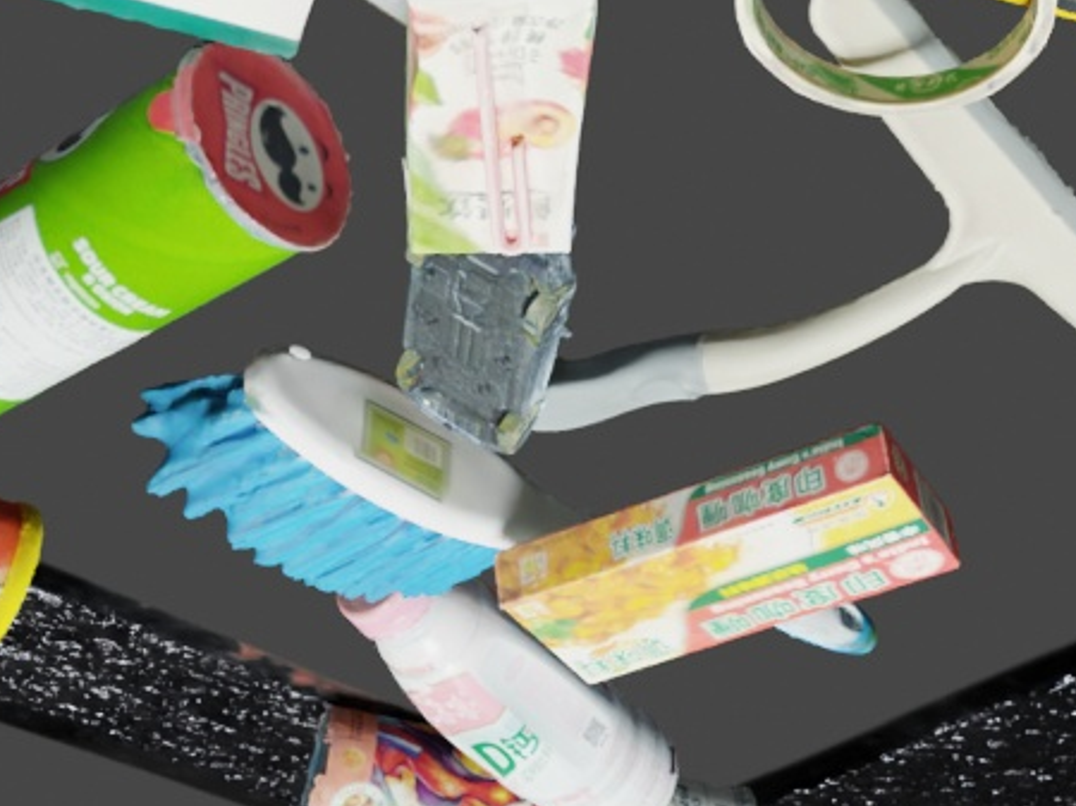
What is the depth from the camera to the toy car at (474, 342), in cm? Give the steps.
Edge pixels: (503, 254), (503, 456)
True span across the view ≈ 6.8 cm
Span in the image = 456 − 254 = 202 px
Focal length ≈ 2190 px
Depth = focal length × true span / span in the image = 2190 × 6.8 / 202 = 73.7 cm
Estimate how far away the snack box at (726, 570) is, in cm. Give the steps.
Edge pixels: (535, 637), (937, 502)
True span across the view ≈ 15.8 cm
Span in the image = √((937 − 535)² + (637 − 502)²) = 424 px
Depth = focal length × true span / span in the image = 2190 × 15.8 / 424 = 81.6 cm
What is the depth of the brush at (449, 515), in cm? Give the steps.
Edge pixels: (256, 360), (869, 651)
True span across the view ≈ 26.8 cm
Span in the image = √((869 − 256)² + (651 − 360)²) = 679 px
Depth = focal length × true span / span in the image = 2190 × 26.8 / 679 = 86.4 cm
